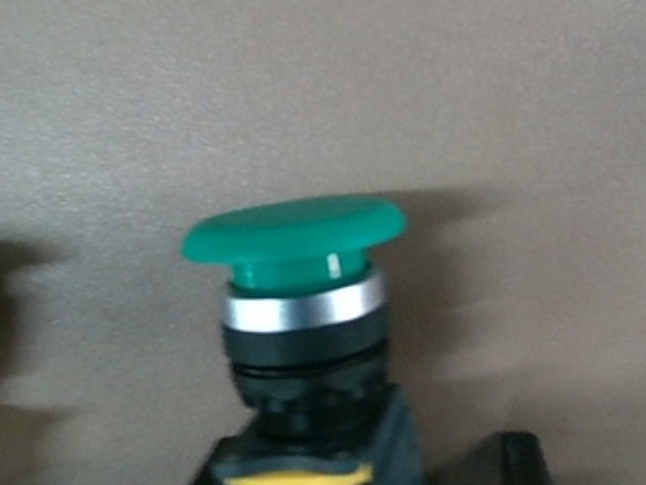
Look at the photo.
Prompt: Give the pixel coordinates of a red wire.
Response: Not in this picture

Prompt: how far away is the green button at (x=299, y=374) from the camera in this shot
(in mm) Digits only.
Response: 129

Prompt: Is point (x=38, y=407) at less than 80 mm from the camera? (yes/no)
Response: No

